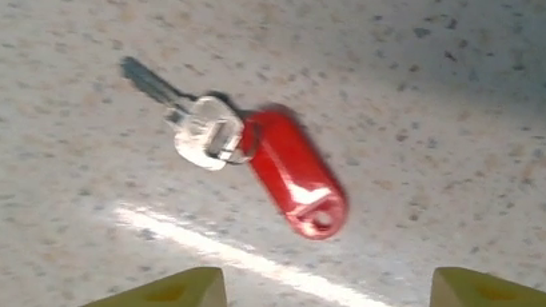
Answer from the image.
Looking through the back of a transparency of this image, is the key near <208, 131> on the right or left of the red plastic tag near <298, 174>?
Right
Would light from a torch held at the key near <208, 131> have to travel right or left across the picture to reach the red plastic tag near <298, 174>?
Right
